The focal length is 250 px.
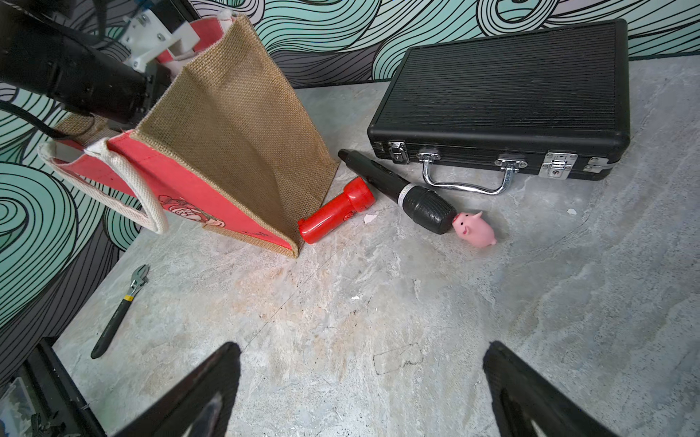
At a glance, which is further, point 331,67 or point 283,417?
point 331,67

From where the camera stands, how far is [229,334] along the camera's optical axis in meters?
0.362

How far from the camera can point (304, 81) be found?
0.673 m

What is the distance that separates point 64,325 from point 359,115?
0.765m

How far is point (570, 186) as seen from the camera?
0.298 meters

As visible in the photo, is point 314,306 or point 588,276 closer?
point 588,276

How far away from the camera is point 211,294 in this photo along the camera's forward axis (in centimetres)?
41.2

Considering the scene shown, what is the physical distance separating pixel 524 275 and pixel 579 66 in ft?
0.834

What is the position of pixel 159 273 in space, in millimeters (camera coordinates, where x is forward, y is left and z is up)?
(485, 389, -106)

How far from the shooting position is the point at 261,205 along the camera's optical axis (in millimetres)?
328

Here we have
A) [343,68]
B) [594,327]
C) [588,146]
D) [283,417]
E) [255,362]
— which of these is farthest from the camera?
[343,68]

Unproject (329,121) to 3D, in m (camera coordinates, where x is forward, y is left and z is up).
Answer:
(0.533, 0.058, 0.192)

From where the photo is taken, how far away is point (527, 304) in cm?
25.7

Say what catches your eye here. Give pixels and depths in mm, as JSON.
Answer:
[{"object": "wrench", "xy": [118, 315], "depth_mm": 451}]

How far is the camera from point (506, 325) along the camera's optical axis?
25.4 centimetres

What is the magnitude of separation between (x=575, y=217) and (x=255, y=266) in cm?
44.3

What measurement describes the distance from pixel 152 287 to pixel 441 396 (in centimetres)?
53.1

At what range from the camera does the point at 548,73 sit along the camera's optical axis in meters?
0.314
